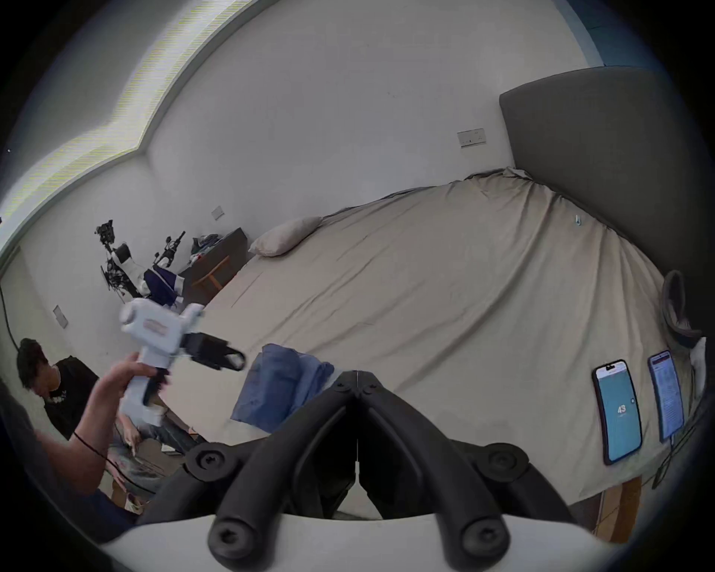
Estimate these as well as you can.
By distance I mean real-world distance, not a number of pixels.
The distance from the spot at pixel (186, 330) to the spot at pixel (250, 212) is 1.69 meters.
In the real scene, the spot at pixel (343, 272) and the spot at pixel (245, 208) are separated by 1.47 meters, point to point.
From the camera's viewpoint, the closer of the spot at pixel (343, 272) and the spot at pixel (250, 212) is the spot at pixel (343, 272).
Checking the spot at pixel (245, 208) against the spot at pixel (186, 330), the one with less depth is the spot at pixel (186, 330).
In camera coordinates, the spot at pixel (402, 418) has a depth of 0.07 meters.
Measured in 3D, the distance from the spot at pixel (402, 418) to the spot at pixel (320, 155) is 1.53 meters.
